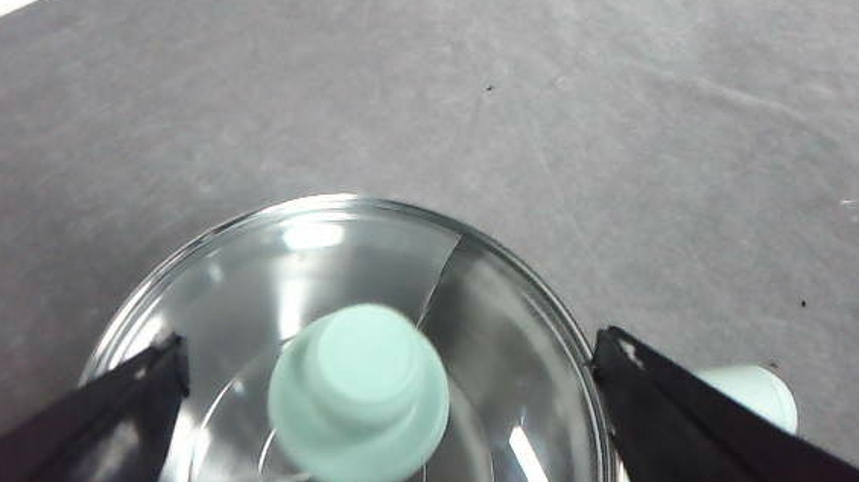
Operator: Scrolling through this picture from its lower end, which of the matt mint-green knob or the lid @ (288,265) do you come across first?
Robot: the matt mint-green knob
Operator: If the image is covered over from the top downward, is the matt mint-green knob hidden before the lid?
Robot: no
